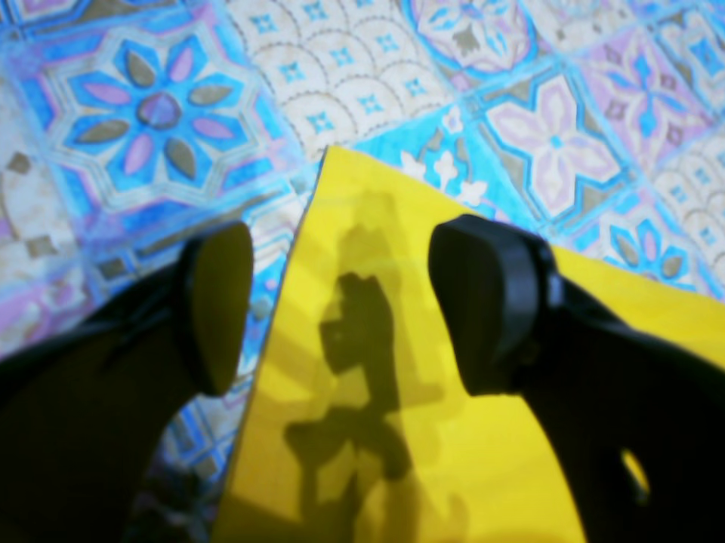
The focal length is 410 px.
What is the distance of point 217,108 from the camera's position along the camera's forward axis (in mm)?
175

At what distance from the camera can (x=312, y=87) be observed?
192mm

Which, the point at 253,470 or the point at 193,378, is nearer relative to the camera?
the point at 193,378

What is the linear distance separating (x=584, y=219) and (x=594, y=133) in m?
0.061

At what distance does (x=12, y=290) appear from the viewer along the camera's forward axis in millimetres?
135

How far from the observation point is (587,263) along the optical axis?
19.9 centimetres

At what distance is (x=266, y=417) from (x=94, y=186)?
0.106 metres

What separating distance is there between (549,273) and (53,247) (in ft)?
0.513

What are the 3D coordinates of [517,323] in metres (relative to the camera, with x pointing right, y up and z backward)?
(0.029, -0.010, -0.077)

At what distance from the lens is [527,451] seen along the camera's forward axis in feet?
0.537

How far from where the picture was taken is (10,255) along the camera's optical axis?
0.138 meters

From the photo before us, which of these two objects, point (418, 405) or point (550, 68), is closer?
point (418, 405)

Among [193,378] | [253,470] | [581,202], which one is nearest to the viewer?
[193,378]

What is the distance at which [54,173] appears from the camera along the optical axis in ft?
0.491

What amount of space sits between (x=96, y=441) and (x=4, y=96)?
0.159 metres

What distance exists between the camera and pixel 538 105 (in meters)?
0.227

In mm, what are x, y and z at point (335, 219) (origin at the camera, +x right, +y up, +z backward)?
(-11, 22, -172)

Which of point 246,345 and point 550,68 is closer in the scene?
point 246,345

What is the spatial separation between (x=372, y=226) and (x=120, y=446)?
125 mm

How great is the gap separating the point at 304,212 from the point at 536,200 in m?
0.117

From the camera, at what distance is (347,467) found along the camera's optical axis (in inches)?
5.68

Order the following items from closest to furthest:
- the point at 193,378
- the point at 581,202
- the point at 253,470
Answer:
the point at 193,378
the point at 253,470
the point at 581,202

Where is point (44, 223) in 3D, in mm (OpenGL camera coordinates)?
(-111, 17, -144)
